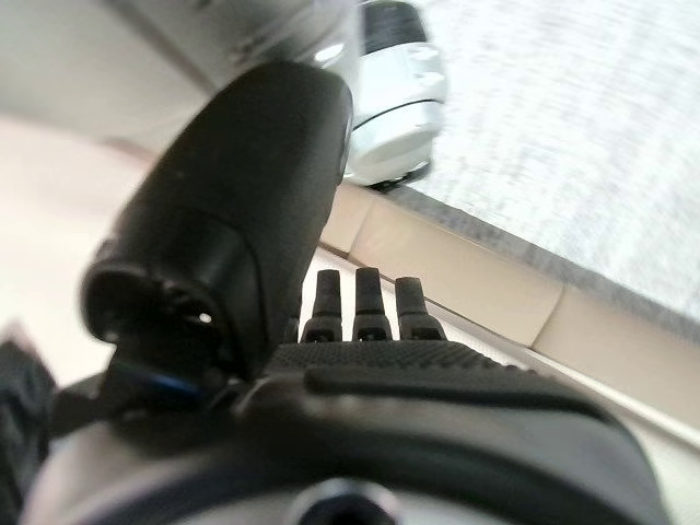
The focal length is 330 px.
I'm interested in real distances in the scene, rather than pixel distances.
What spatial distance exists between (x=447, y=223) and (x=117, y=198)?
1.498 feet

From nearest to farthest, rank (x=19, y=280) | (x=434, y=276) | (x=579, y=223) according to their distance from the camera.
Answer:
1. (x=19, y=280)
2. (x=434, y=276)
3. (x=579, y=223)

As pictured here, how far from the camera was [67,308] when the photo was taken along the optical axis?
257mm

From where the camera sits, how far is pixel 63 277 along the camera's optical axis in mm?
266

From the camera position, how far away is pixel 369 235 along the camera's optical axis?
36.9cm

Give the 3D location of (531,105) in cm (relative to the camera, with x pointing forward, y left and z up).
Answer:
(48.4, -30.4, 22.7)

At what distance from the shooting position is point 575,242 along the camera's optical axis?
1.658ft

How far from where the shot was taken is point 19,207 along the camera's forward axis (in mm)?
288

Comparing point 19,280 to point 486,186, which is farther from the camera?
point 486,186

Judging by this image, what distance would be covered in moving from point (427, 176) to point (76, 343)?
494 mm

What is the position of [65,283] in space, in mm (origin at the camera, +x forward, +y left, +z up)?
(264, 206, -19)

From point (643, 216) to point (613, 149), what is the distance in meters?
0.109

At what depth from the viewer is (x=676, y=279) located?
49.0 cm

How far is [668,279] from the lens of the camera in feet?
1.613

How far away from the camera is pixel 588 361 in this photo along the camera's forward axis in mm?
349

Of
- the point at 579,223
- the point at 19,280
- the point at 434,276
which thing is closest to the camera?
the point at 19,280

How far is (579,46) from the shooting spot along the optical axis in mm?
458

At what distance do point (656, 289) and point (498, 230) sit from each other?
0.249 meters

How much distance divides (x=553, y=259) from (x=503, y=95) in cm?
26.1

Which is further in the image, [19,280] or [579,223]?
[579,223]

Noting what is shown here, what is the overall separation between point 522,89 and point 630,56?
143 millimetres

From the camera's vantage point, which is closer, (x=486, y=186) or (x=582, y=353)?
(x=582, y=353)

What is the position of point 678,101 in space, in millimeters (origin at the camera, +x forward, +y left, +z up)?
(444, -491, 220)
